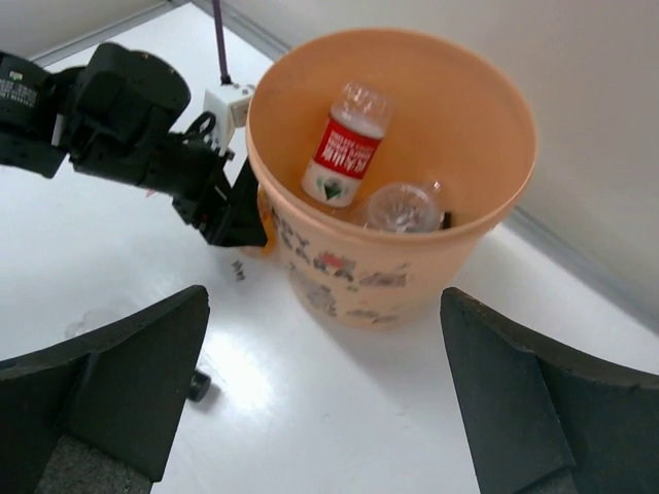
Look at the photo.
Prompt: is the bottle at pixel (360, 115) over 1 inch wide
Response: Yes

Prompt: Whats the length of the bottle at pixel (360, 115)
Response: About 5.0 inches

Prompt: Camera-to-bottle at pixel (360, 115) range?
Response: About 15.8 inches

